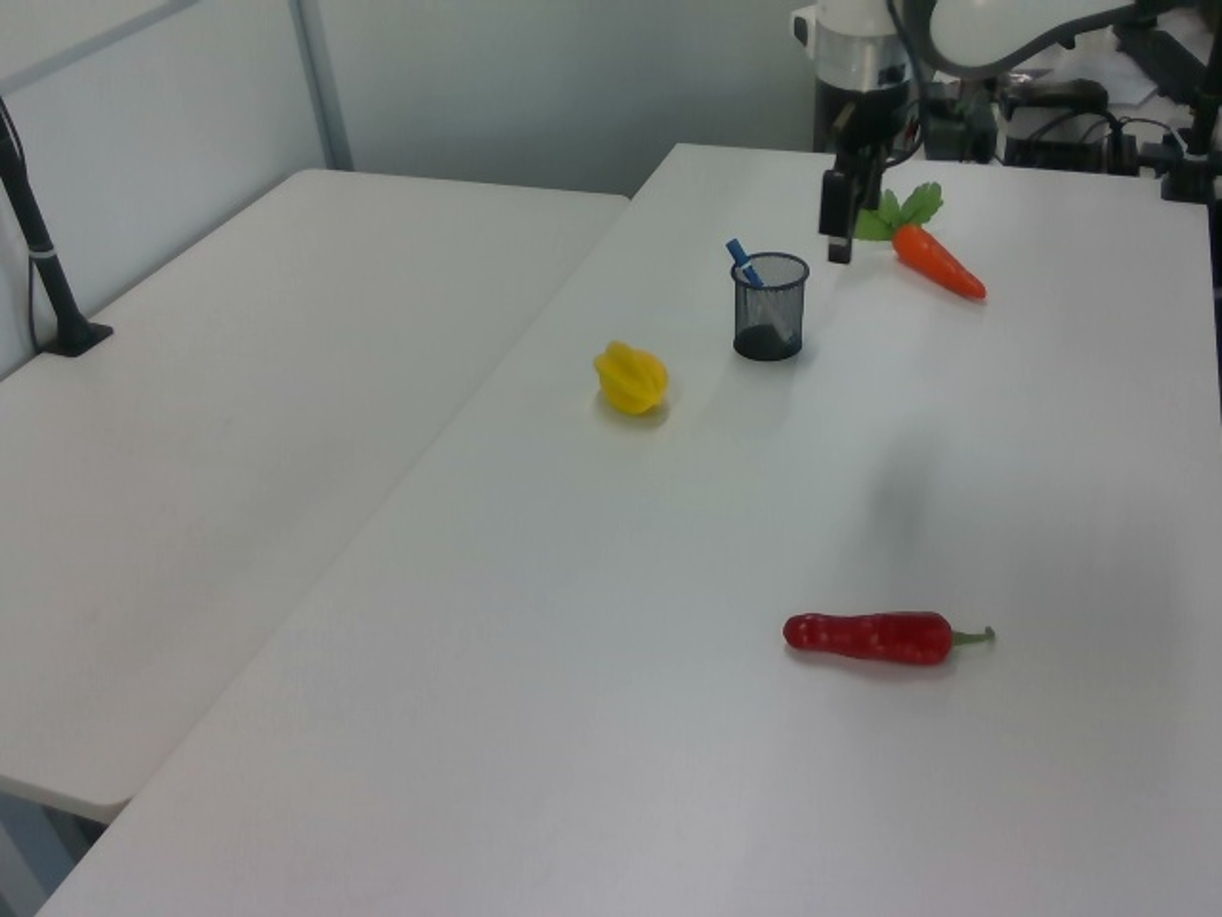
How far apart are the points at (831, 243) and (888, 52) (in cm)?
18.2
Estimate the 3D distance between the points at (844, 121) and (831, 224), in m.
0.089
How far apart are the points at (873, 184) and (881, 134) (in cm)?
12.3
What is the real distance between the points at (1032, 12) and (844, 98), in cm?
20.2
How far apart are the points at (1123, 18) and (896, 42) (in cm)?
18.4
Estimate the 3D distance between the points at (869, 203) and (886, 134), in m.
0.139
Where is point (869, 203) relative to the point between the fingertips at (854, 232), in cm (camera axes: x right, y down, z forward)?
1.9, -3.2, 2.2
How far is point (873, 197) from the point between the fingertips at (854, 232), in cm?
4.5
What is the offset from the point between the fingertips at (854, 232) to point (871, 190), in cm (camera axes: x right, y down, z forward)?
1.9, -4.2, 1.1
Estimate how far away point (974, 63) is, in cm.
82.9
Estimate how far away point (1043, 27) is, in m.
0.805
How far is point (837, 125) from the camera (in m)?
0.997
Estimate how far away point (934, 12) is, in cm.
81.3
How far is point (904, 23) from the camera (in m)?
0.923
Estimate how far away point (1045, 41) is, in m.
0.816
